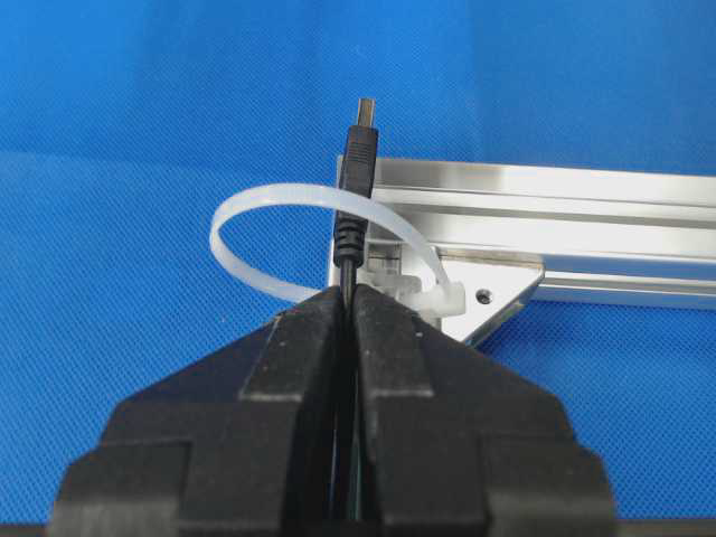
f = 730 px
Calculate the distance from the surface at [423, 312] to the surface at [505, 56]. 12.7 centimetres
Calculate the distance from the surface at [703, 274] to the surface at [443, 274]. 7.9 centimetres
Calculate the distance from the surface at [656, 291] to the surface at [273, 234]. 11.1 centimetres
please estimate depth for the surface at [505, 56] Estimated at 25.8 centimetres.
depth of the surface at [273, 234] Somewhere near 22.0 centimetres.
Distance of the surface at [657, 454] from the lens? Maybe 19.1 centimetres.
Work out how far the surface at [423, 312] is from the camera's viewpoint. Its depth is about 17.3 centimetres.
